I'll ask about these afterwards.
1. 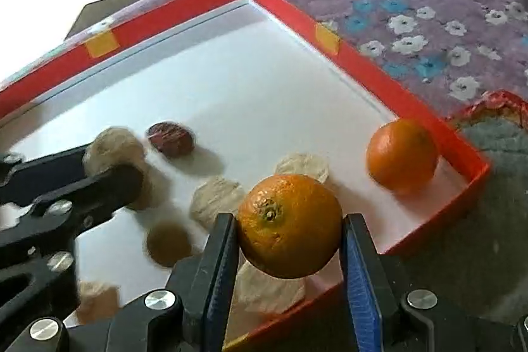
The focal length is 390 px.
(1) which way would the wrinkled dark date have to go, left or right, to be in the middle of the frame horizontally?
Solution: right
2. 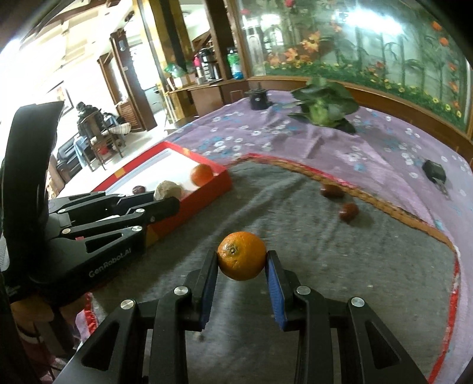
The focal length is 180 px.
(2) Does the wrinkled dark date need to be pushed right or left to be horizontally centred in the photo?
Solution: left
